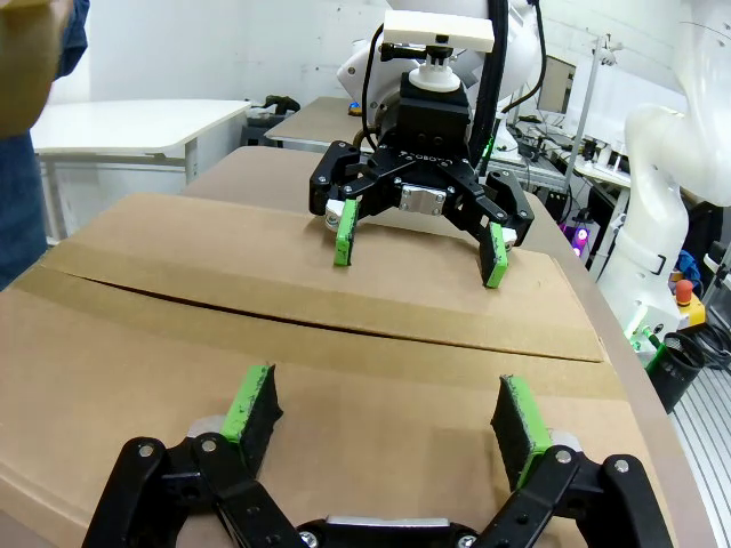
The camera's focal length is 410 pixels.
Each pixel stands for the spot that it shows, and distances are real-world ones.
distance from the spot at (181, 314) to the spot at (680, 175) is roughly 0.62 m
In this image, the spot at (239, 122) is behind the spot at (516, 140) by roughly 1.01 m.
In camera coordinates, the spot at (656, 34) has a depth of 2.32 m.
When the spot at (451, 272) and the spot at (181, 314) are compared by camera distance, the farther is the spot at (451, 272).
